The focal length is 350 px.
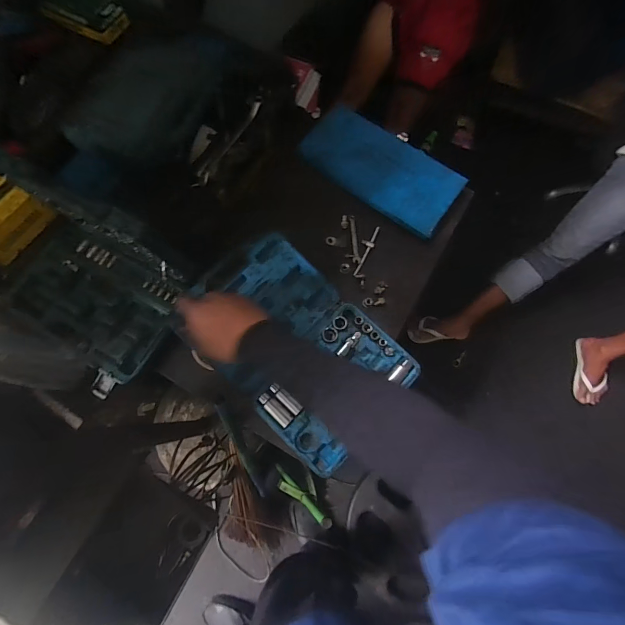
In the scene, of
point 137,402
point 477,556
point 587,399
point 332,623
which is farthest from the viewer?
point 587,399

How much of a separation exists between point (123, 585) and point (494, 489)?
1.46 m

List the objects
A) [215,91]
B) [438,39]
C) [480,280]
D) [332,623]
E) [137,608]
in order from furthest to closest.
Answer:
[480,280]
[438,39]
[215,91]
[332,623]
[137,608]

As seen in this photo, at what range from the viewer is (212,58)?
71.8 cm

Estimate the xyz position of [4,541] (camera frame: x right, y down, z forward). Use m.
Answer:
(-0.250, 0.186, 0.286)

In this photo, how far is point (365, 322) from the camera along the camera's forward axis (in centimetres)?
61.4

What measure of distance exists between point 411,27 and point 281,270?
121.2cm

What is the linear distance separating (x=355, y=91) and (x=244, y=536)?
1.74m

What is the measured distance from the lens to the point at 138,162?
1.985ft

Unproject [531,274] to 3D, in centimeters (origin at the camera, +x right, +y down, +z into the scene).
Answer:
(79.2, -13.6, 127.5)

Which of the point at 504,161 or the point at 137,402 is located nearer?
the point at 137,402

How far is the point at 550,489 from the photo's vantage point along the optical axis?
131.8 cm

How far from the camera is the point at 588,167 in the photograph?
1300mm

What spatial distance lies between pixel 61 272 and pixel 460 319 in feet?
4.12

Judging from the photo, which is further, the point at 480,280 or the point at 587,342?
the point at 480,280

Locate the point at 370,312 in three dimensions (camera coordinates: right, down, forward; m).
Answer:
(0.108, 0.000, 0.654)

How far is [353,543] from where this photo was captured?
1205mm

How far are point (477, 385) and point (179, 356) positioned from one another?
1.25m

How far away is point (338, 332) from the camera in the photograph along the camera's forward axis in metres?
0.61

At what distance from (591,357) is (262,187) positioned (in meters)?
1.37

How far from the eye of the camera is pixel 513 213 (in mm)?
1565

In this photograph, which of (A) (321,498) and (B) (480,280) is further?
(B) (480,280)

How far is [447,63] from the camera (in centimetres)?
148.5
